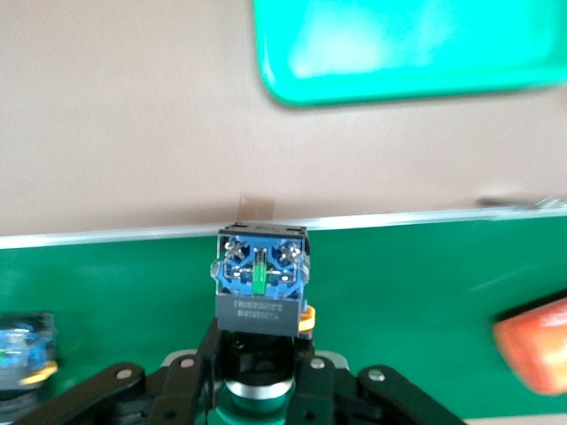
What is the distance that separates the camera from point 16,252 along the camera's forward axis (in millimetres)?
216

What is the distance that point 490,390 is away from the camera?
0.787ft

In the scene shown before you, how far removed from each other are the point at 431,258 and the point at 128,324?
204 mm

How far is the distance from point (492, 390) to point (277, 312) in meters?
0.21

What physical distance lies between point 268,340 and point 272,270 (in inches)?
1.12

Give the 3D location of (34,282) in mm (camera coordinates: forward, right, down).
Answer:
(220, -163, 45)

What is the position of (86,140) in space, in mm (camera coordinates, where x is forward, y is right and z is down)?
(278, -163, -60)

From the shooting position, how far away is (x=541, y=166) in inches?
11.22

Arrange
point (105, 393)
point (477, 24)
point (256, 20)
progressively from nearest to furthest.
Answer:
point (105, 393), point (256, 20), point (477, 24)

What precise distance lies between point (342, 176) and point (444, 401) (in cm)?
18.2

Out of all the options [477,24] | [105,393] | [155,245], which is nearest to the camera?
[105,393]

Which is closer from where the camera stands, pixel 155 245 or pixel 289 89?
pixel 155 245

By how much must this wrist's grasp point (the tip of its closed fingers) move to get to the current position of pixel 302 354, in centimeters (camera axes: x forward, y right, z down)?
(-4.0, 1.7, -0.9)

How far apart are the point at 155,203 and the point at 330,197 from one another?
5.76 inches

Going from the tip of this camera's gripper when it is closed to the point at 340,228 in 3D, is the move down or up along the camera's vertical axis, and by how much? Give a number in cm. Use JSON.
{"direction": "up", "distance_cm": 5.0}

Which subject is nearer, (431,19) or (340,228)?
(340,228)

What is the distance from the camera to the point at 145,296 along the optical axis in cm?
22.4

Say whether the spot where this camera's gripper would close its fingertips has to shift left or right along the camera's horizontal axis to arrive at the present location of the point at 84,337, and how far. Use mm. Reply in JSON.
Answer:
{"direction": "left", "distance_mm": 124}

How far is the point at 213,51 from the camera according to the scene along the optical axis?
0.878 feet

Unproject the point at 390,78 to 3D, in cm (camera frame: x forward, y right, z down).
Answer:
(25.8, 7.9, -10.3)

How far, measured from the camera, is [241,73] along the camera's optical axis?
270 millimetres

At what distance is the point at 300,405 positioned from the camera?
0.295ft

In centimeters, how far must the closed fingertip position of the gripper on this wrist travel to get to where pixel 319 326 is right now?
7.6

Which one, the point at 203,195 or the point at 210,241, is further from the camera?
the point at 203,195

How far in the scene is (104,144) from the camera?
0.914ft

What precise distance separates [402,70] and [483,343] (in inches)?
8.24

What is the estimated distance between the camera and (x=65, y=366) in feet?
0.75
